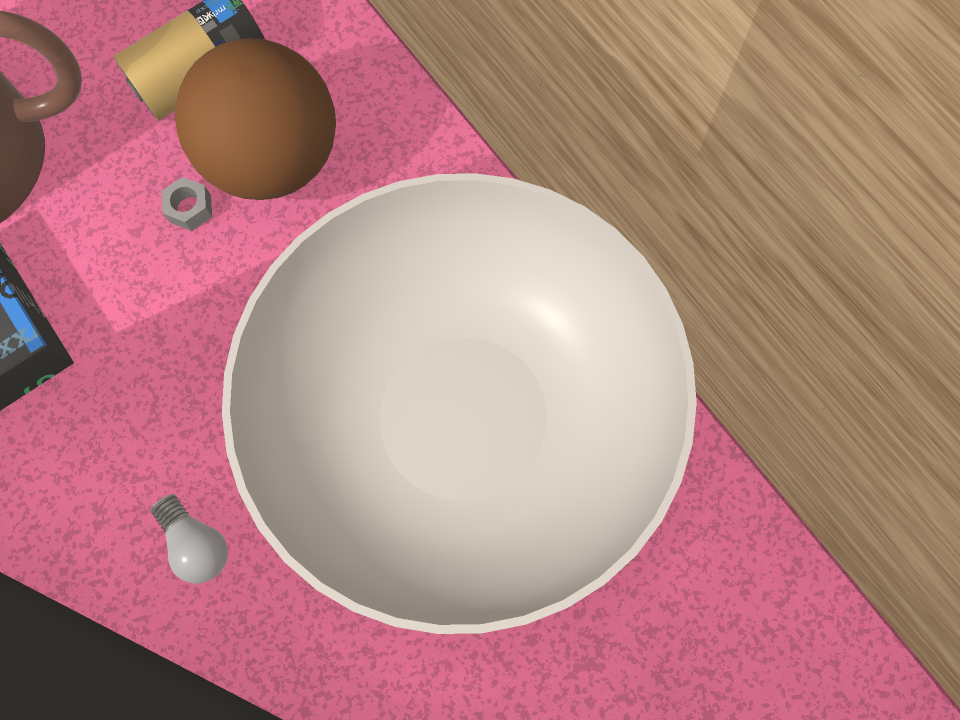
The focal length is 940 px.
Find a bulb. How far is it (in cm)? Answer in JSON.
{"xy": [190, 542], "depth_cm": 36.4}
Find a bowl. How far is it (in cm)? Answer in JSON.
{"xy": [459, 403], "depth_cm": 39.5}
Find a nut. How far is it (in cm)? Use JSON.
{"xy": [180, 194], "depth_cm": 42.4}
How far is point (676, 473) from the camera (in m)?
0.34
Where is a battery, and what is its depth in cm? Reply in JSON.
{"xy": [180, 48], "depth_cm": 41.4}
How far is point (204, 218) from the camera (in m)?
0.42
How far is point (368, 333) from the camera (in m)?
0.40
